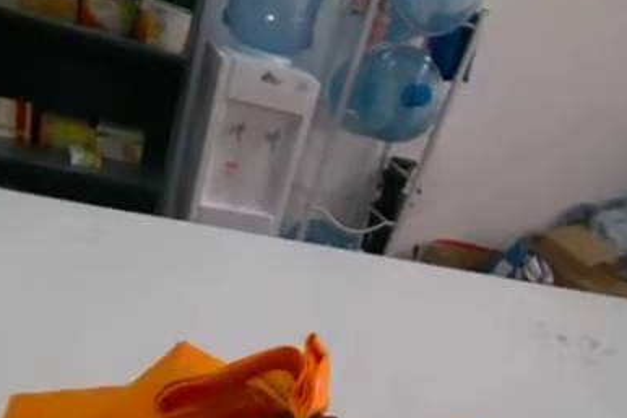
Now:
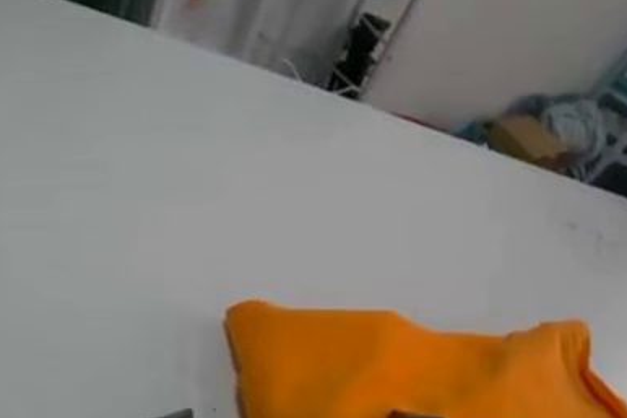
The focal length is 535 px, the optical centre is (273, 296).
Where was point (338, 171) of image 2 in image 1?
[292, 314]
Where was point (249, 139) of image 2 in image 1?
[210, 296]
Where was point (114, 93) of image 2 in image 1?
[97, 273]
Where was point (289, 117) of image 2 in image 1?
[256, 272]
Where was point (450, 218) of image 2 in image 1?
[405, 345]
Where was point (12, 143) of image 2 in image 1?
[1, 323]
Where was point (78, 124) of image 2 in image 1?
[60, 302]
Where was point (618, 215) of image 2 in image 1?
[622, 322]
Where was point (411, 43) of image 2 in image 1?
[443, 175]
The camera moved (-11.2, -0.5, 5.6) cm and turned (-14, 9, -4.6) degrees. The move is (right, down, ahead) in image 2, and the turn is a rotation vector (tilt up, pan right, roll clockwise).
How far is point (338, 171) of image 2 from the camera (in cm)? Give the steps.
Match in image 1: (292, 314)
Lens distortion: small
Without the rotation = (292, 314) rotated by (14, -9, 4.6) degrees = (211, 179)
Parallax in x = 211 − 338 = -127 px
Pixels from centre = 211 − 273 = -62 px
Depth = (focal length × move right − pixels from centre × move ahead) ÷ parallax = (535 × (-11.2) − (-62) × 5.6) ÷ (-127) = (-5992 − (-347.2)) ÷ (-127) = -5644.8 ÷ (-127) = 44.4 cm
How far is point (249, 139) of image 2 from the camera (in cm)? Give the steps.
Match in image 1: (210, 296)
Lens distortion: small
Without the rotation = (210, 296) rotated by (14, -9, 4.6) degrees = (124, 151)
Parallax in x = 124 − 249 = -125 px
Pixels from centre = 124 − 273 = -149 px
Depth = (focal length × move right − pixels from centre × move ahead) ÷ parallax = (535 × (-11.2) − (-149) × 5.6) ÷ (-125) = (-5992 − (-834.4)) ÷ (-125) = -5157.6 ÷ (-125) = 41.3 cm
